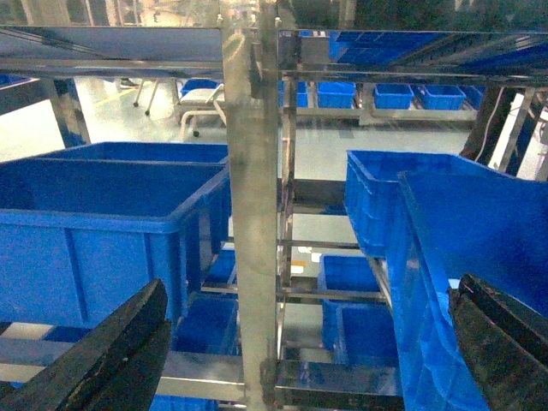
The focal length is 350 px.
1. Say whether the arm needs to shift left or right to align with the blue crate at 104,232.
Left.
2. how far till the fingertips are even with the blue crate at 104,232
Approx. 26.8 cm.
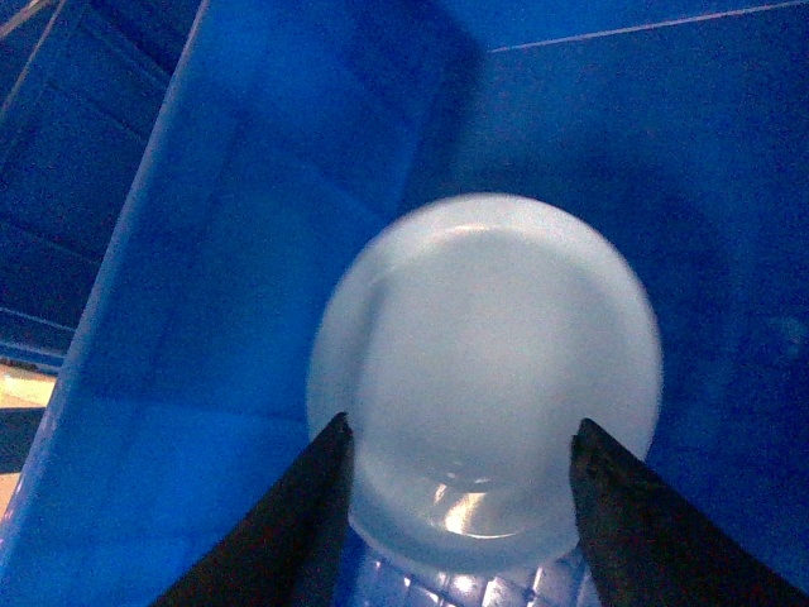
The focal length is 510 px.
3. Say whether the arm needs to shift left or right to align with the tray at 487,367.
Right.
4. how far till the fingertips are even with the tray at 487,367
Approx. 15.3 cm.
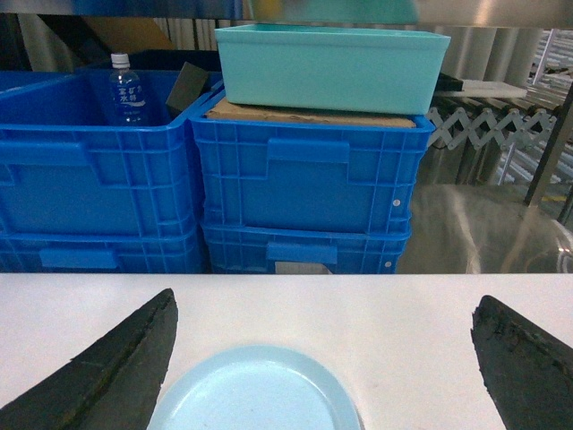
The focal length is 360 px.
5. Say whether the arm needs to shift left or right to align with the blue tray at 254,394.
Left.
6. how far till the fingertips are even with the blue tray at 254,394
Approx. 14.4 cm.
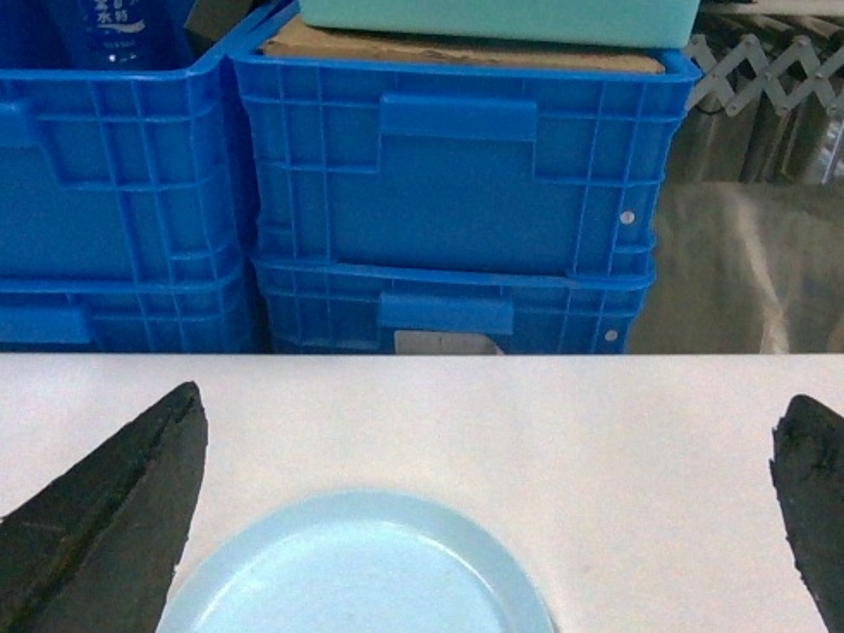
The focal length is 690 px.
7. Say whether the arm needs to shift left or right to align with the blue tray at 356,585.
Left.
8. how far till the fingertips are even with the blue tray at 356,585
Approx. 14.4 cm.
